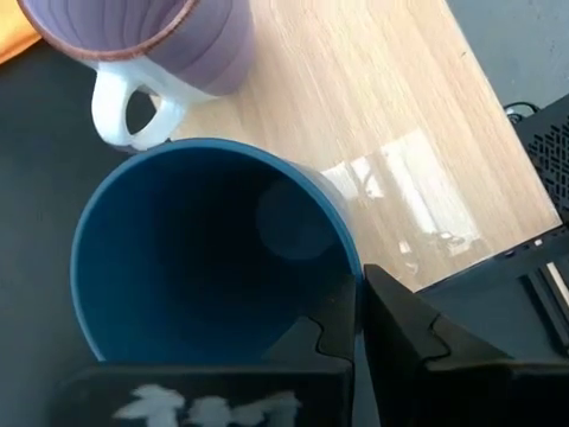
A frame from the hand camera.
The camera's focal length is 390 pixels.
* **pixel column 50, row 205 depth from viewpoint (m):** 0.441
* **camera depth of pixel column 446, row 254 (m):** 0.225
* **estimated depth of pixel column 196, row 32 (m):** 0.161
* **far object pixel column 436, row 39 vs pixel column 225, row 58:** pixel column 436, row 39
